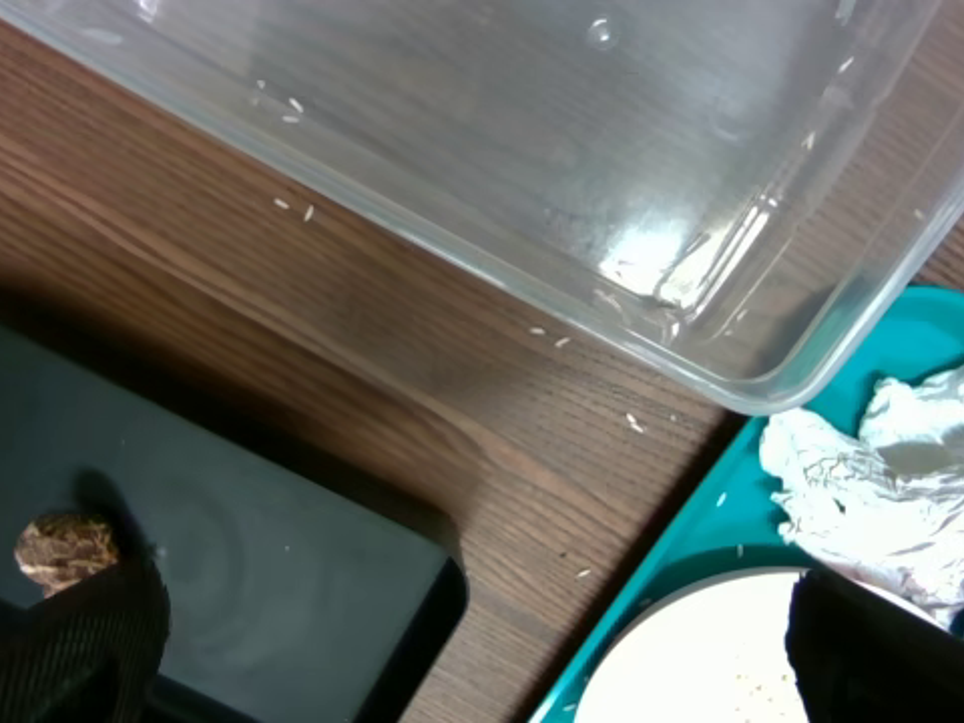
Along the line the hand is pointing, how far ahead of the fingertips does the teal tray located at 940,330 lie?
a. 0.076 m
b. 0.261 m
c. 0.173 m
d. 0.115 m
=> c
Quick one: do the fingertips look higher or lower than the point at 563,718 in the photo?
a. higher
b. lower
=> a
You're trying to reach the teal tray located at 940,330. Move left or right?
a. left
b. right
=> b
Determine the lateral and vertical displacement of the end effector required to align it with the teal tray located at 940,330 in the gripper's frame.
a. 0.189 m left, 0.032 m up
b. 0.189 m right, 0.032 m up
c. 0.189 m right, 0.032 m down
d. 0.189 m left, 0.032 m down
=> c
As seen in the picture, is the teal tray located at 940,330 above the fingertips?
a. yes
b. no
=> a
